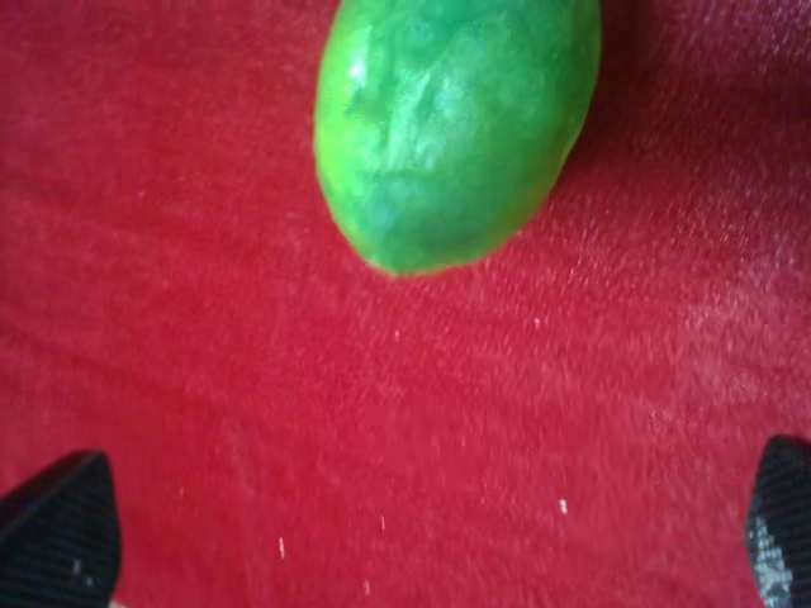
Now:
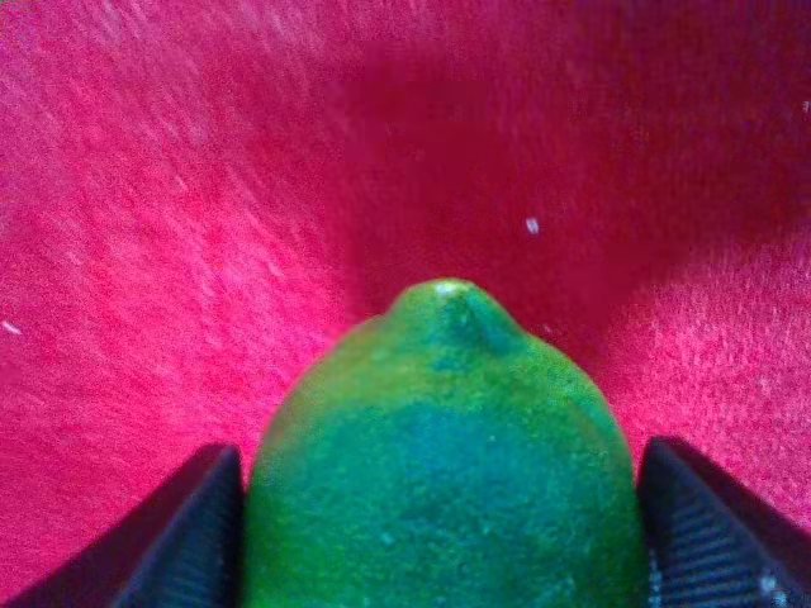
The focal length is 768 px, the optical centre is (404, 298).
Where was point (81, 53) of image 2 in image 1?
out of view
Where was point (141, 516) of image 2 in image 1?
on the gripper
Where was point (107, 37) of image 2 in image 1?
out of view
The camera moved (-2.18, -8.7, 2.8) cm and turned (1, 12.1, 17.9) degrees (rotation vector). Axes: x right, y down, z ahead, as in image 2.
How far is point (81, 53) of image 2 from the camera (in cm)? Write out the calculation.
In image 1: out of view, so can't triangulate
Depth by eye: about 15.9 cm
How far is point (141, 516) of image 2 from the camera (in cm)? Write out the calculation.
In image 1: it moves with the camera, so can't triangulate
Depth by eye: about 9.2 cm
